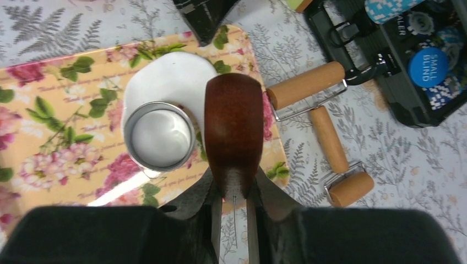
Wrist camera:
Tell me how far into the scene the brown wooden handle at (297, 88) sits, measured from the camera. approx. 291 mm
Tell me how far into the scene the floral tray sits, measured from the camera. approx. 247 mm
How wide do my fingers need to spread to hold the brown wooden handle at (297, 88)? approx. 30 mm
